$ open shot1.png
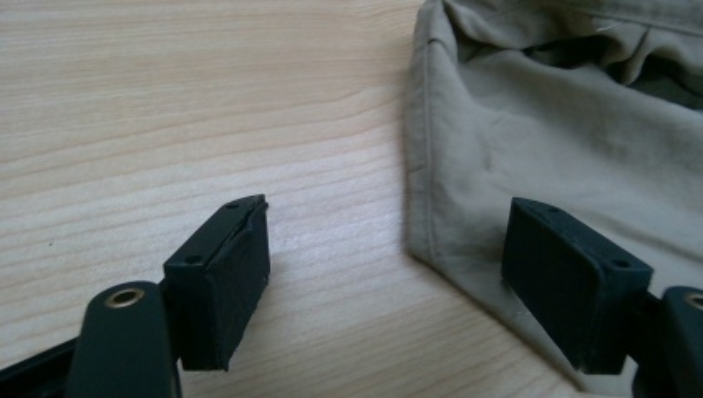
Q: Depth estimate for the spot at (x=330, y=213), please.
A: I'd estimate 122 mm.
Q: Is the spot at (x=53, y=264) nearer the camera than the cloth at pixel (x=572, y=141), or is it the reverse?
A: The spot at (x=53, y=264) is nearer the lens.
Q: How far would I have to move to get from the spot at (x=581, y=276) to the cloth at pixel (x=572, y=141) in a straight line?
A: Somewhere around 92 mm.
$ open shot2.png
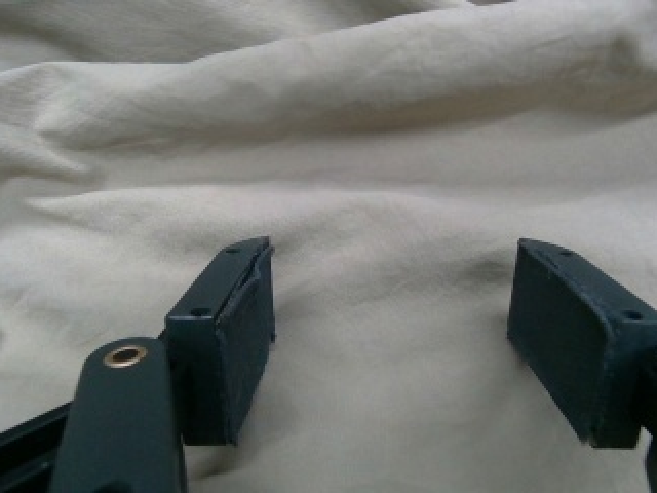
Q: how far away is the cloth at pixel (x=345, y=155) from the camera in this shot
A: About 142 mm.
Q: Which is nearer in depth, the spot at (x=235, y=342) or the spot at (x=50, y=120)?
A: It looks like the spot at (x=235, y=342) is nearer.
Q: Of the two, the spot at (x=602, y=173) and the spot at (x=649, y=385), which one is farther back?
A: The spot at (x=602, y=173) is deeper.
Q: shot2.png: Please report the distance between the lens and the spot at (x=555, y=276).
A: Roughly 82 mm from the viewpoint.
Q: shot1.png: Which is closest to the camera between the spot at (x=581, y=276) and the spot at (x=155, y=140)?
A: The spot at (x=581, y=276) is in front.
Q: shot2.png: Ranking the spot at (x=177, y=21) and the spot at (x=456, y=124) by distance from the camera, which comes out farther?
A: Farther: the spot at (x=177, y=21)
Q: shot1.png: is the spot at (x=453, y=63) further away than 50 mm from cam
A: yes
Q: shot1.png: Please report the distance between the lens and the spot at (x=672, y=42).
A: It's 120 mm away.
